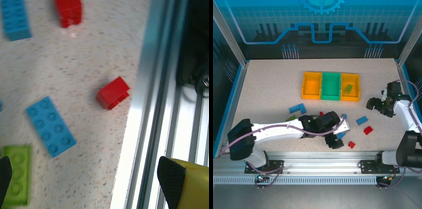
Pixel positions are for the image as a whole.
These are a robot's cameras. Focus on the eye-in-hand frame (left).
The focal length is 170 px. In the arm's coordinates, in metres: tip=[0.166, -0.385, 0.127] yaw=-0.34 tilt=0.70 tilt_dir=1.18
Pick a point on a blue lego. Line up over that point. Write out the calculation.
Blue lego: pixel (51, 126)
Where the gripper would land: (80, 153)
Gap right in the image: about -0.034 m
Gap up in the image: about 0.031 m
Image right, in the arm's axes = (cos(yaw), sin(yaw)) = (cos(-0.34), sin(-0.34)) = (0.943, -0.333)
Image up, in the arm's axes = (-sin(yaw), cos(yaw)) = (0.333, 0.943)
Move = gap right * image right + gap up * image up = -0.034 * (0.943, -0.333) + 0.031 * (0.333, 0.943) = (-0.022, 0.041) m
New position = tip + move = (0.166, -0.385) + (-0.022, 0.041) = (0.144, -0.344) m
Length of the move = sqrt((-0.022)^2 + 0.041^2) = 0.047 m
Lined up before the move (within 0.02 m)? 0.047 >= 0.02, so no
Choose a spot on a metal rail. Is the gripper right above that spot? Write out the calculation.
Metal rail: pixel (152, 86)
Where the gripper would land: (80, 153)
Gap right in the image: about 0.094 m
Gap up in the image: about 0.086 m
Image right, in the arm's axes = (cos(yaw), sin(yaw)) = (cos(-0.34), sin(-0.34)) = (0.943, -0.333)
Image up, in the arm's axes = (-sin(yaw), cos(yaw)) = (0.333, 0.943)
Move = gap right * image right + gap up * image up = 0.094 * (0.943, -0.333) + 0.086 * (0.333, 0.943) = (0.117, 0.050) m
New position = tip + move = (0.166, -0.385) + (0.117, 0.050) = (0.283, -0.335) m
Length of the move = sqrt(0.117^2 + 0.050^2) = 0.127 m
Lined up (within 0.02 m)? 0.127 >= 0.02, so no
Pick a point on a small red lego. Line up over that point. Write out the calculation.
Small red lego: pixel (112, 92)
Where the gripper would land: (80, 153)
Gap right in the image: about 0.034 m
Gap up in the image: about 0.068 m
Image right, in the arm's axes = (cos(yaw), sin(yaw)) = (cos(-0.34), sin(-0.34)) = (0.943, -0.333)
Image up, in the arm's axes = (-sin(yaw), cos(yaw)) = (0.333, 0.943)
Move = gap right * image right + gap up * image up = 0.034 * (0.943, -0.333) + 0.068 * (0.333, 0.943) = (0.055, 0.053) m
New position = tip + move = (0.166, -0.385) + (0.055, 0.053) = (0.221, -0.332) m
Length of the move = sqrt(0.055^2 + 0.053^2) = 0.076 m
Lined up before the move (within 0.02 m)? 0.076 >= 0.02, so no
